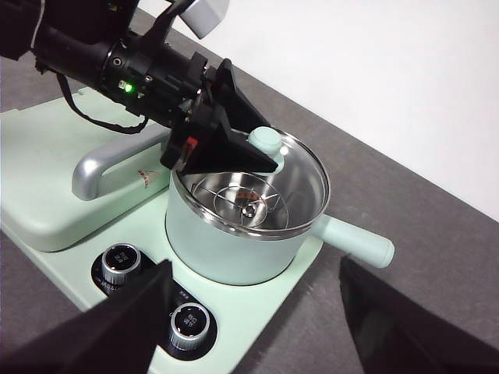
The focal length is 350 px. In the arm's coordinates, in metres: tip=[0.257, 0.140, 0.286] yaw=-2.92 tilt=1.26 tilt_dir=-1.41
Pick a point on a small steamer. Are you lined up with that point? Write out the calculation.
Small steamer: pixel (234, 241)
Where the gripper would land if lowered straight down: below the picture
Gap right in the picture ~ 0.009 m
Gap up in the picture ~ 0.125 m
Picture right, in the arm's axes = (cos(yaw), sin(yaw)) = (cos(-2.92), sin(-2.92)) = (-0.976, -0.220)
Picture up, in the arm's axes = (-sin(yaw), cos(yaw)) = (0.220, -0.976)
Move = gap right * picture right + gap up * picture up = 0.009 * (-0.976, -0.220) + 0.125 * (0.220, -0.976) = (0.019, -0.124) m
New position = tip + move = (0.257, 0.140) + (0.019, -0.124) = (0.276, 0.016) m
Length of the move = sqrt(0.019**2 + (-0.124)**2) = 0.125 m
Lined up (within 0.02 m)? 0.125 >= 0.02, so no
